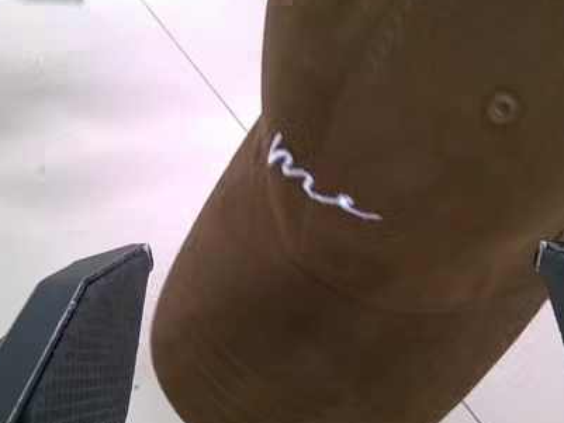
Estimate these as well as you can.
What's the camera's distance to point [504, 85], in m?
Maybe 0.117 metres.
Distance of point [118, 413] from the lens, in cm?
The camera is 8.4 centimetres from point [118, 413].
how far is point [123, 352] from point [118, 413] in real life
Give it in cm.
About 0.9 centimetres, straight-line.
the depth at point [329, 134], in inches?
Looks like 5.3 inches.
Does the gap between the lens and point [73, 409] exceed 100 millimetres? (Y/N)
N.
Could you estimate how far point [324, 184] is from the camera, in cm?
Around 13.9 centimetres.
